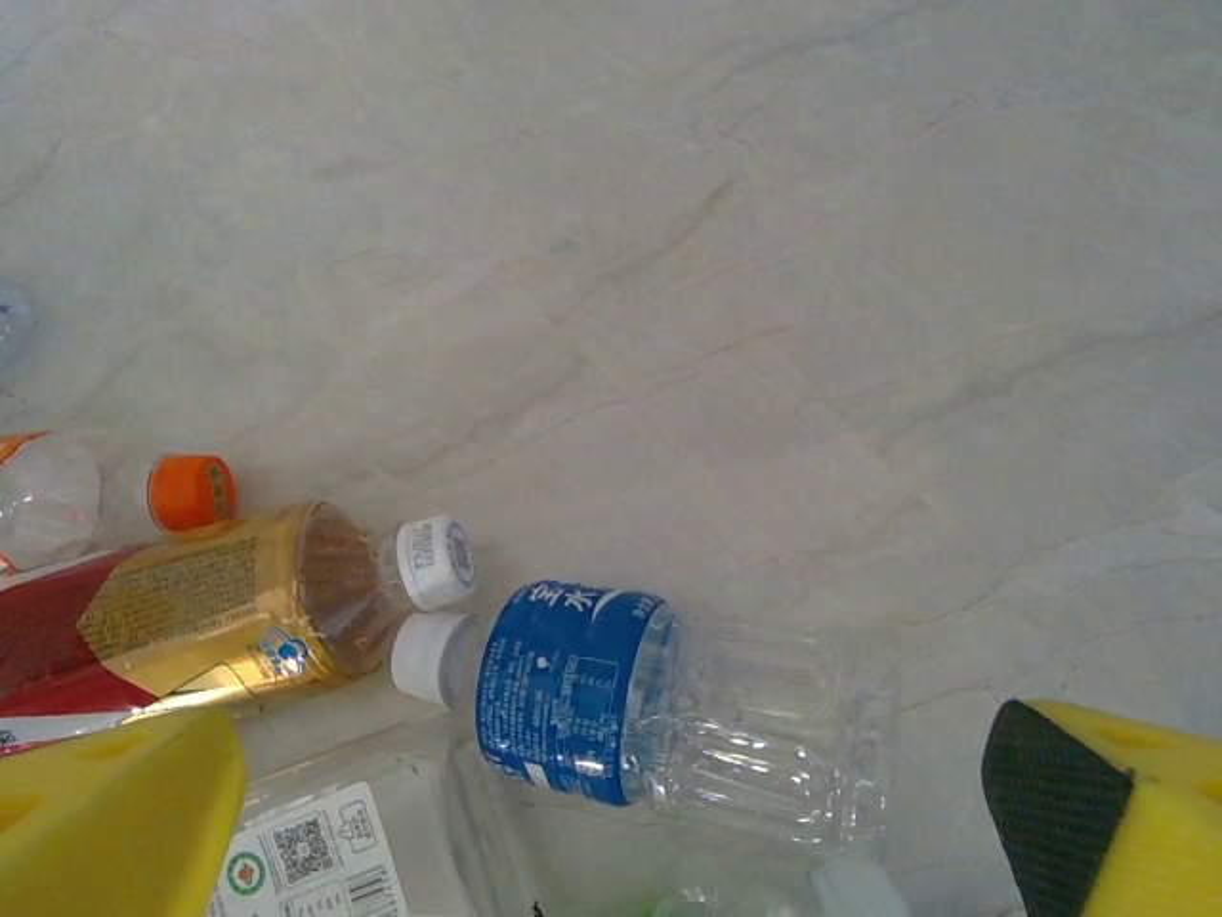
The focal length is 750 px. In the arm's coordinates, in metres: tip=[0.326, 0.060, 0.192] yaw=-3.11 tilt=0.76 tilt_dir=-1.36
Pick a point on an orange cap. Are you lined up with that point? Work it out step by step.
Orange cap: at (193, 491)
Where the gripper would land if it went straight down: (683, 712)
Error right in the image ≈ -0.189 m
Error up in the image ≈ 0.080 m
Image right, in the arm's axes = (cos(yaw), sin(yaw)) = (cos(-3.11), sin(-3.11)) = (-1.000, -0.032)
Image up, in the arm's axes = (-sin(yaw), cos(yaw)) = (0.032, -1.000)
Move = error right * image right + error up * image up = -0.189 * (-1.000, -0.032) + 0.080 * (0.032, -1.000) = (0.192, -0.074) m
Target = tip + move = (0.326, 0.060) + (0.192, -0.074) = (0.518, -0.014) m
Length of the move = sqrt(0.192^2 + (-0.074)^2) = 0.206 m
Lined up (within 0.02 m)? 0.206 >= 0.02, so no
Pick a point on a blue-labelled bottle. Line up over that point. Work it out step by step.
Blue-labelled bottle: at (604, 698)
Where the gripper would land if it went straight down: (683, 712)
Error right in the image ≈ -0.022 m
Error up in the image ≈ 0.005 m
Image right, in the arm's axes = (cos(yaw), sin(yaw)) = (cos(-3.11), sin(-3.11)) = (-1.000, -0.032)
Image up, in the arm's axes = (-sin(yaw), cos(yaw)) = (0.032, -1.000)
Move = error right * image right + error up * image up = -0.022 * (-1.000, -0.032) + 0.005 * (0.032, -1.000) = (0.022, -0.004) m
Target = tip + move = (0.326, 0.060) + (0.022, -0.004) = (0.348, 0.056) m
Length of the move = sqrt(0.022^2 + (-0.004)^2) = 0.022 m
Lined up before moving (within 0.02 m)? 0.022 >= 0.02, so no
